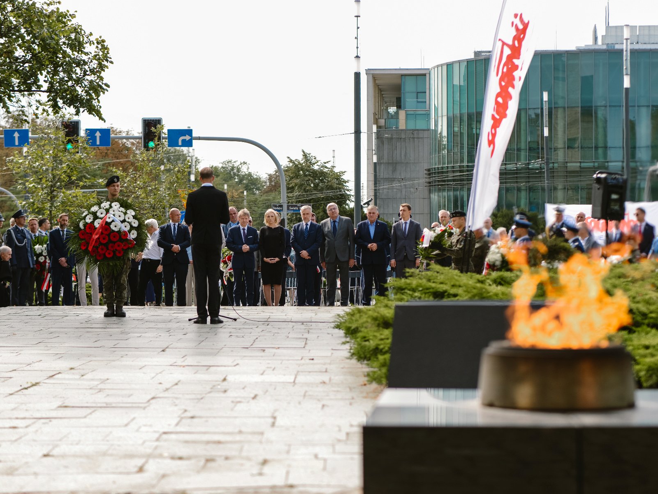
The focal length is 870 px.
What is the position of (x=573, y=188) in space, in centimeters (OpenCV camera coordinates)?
(899, -214, 3189)

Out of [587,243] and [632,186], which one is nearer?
[632,186]

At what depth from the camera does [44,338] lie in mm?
11624

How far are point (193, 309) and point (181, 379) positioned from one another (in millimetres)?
8986

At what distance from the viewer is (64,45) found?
19.9 metres

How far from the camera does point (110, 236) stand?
46.7 feet

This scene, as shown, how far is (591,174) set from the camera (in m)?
21.2

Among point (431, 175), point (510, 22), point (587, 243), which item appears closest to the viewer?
point (510, 22)

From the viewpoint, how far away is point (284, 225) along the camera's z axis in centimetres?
2546

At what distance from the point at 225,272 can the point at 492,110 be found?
10510 mm

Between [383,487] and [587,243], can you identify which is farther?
[587,243]

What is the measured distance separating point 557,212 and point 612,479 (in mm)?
6589

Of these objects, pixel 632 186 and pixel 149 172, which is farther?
pixel 149 172

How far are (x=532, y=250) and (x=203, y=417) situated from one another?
425 centimetres

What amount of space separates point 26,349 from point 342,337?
3926 millimetres

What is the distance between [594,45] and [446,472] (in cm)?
6257

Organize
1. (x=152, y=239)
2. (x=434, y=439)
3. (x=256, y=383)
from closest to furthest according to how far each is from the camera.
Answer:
(x=434, y=439) → (x=256, y=383) → (x=152, y=239)

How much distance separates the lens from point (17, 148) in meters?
48.4

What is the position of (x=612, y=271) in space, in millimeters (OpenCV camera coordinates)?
(2918, 256, 8939)

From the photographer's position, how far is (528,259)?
9000 millimetres

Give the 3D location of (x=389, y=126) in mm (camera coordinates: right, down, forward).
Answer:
(5177, -10371, 74928)

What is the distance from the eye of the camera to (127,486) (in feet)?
14.5

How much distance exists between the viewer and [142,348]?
1040 centimetres
